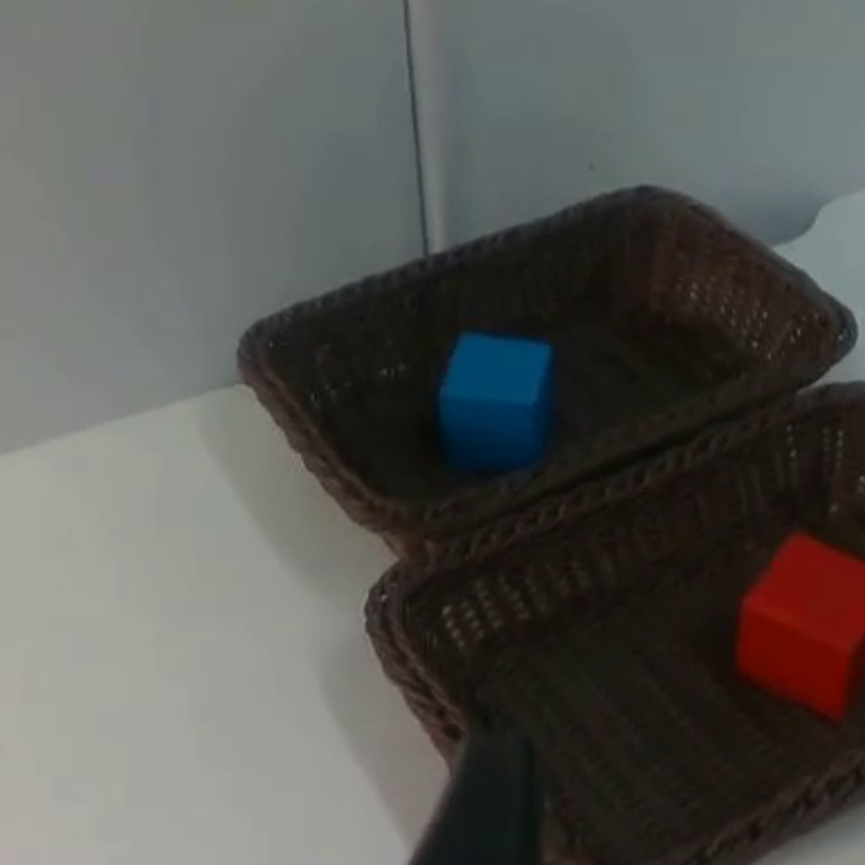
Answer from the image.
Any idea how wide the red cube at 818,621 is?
2.1 in
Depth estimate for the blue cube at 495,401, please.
27.0 in
